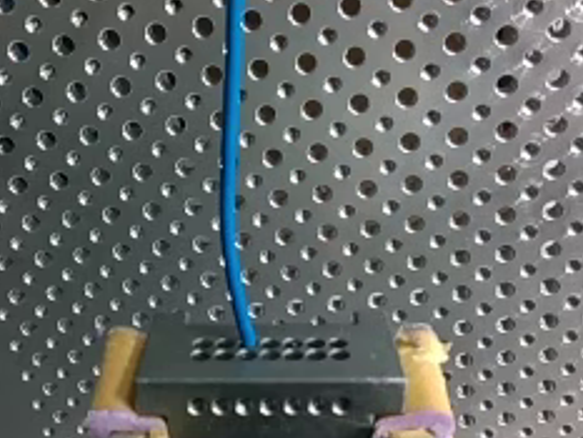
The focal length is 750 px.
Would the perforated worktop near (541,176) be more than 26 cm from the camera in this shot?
yep

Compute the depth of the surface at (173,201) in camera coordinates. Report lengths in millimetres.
approximately 348 mm

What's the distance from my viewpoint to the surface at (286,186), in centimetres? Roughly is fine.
approximately 34 cm

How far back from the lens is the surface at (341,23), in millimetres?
approximately 307 mm

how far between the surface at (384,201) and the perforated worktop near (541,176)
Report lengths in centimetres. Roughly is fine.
approximately 7 cm

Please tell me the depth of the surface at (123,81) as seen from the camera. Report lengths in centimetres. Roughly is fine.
approximately 33 cm

